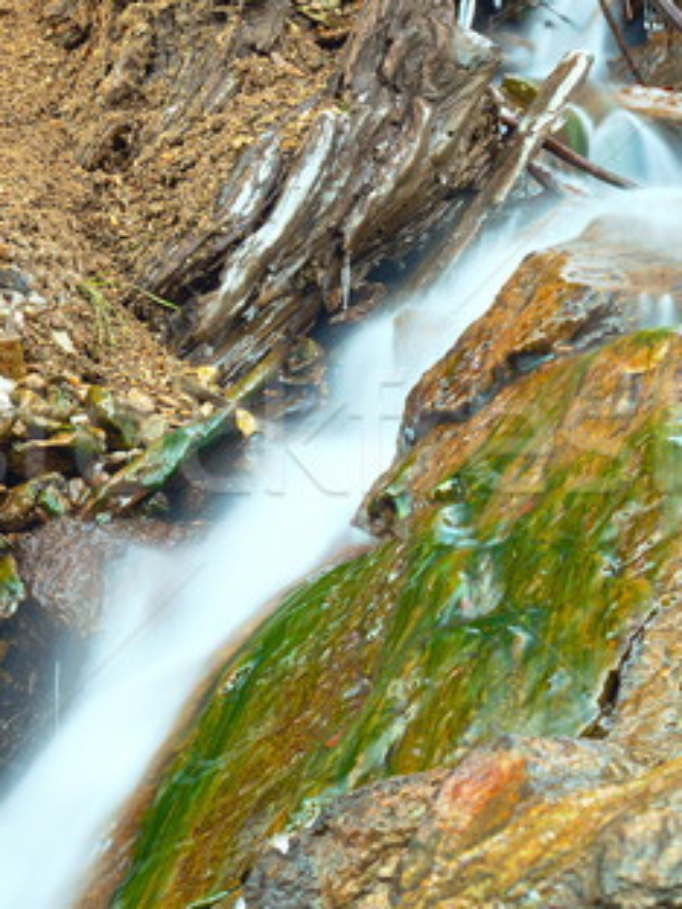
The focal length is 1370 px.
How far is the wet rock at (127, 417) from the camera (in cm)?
437.1
